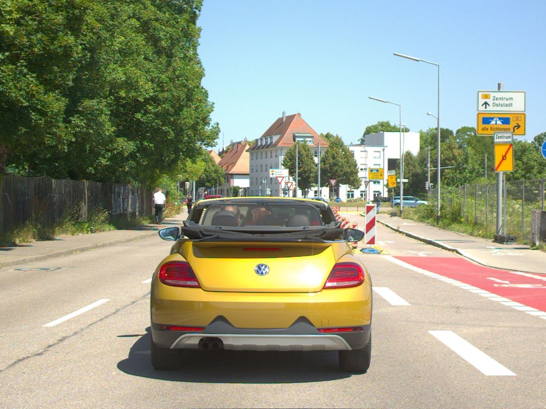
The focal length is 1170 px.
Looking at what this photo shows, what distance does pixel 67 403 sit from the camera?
859cm

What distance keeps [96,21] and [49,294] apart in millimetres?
11760

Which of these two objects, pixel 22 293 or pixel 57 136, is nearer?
pixel 22 293

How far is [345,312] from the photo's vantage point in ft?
27.9

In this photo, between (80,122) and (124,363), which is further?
(80,122)

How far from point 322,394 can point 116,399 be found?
1.58 metres

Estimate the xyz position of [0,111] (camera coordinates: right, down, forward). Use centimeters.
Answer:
(-623, -210, 2672)

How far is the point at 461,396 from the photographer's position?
9011 millimetres

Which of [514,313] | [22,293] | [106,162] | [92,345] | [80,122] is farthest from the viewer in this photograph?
[106,162]

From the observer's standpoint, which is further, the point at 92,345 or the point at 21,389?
the point at 92,345

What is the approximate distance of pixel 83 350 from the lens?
1149 centimetres

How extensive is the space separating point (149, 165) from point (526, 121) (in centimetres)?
1577

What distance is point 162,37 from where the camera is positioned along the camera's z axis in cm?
4853

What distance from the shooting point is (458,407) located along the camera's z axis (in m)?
8.58

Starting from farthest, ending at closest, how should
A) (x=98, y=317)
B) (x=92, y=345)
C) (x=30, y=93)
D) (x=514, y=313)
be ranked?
(x=30, y=93) > (x=514, y=313) > (x=98, y=317) > (x=92, y=345)

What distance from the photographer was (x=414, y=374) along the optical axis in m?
10.2

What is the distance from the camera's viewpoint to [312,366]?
8.48 m

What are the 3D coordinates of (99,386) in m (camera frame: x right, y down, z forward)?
(-1.38, 1.44, 9.29)

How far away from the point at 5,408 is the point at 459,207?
179 feet

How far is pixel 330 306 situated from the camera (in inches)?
337

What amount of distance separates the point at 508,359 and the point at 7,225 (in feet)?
79.2

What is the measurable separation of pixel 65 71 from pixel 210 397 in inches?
799

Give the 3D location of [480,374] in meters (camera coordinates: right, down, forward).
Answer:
(1.78, 1.45, 10.02)
